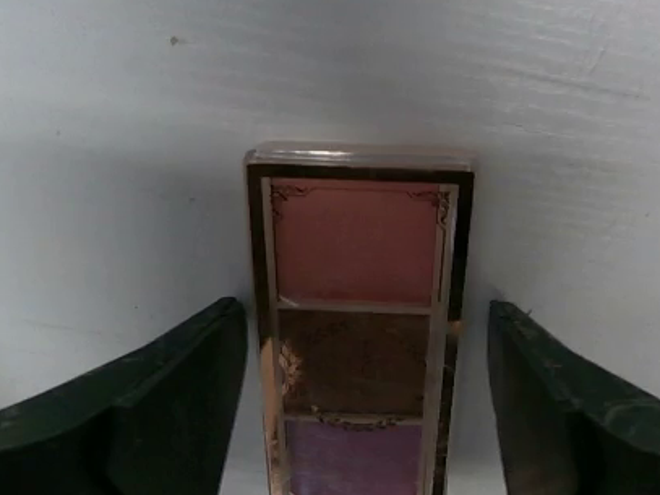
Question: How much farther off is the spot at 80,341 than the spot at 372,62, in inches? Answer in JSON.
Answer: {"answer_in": 1.5}

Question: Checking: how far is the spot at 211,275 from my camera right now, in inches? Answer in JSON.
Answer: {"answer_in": 5.9}

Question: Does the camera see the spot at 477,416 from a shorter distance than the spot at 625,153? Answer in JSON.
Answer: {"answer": true}

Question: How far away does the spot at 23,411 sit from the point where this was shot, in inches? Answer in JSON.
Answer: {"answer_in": 3.3}

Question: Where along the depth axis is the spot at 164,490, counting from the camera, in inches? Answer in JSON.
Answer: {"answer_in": 2.5}

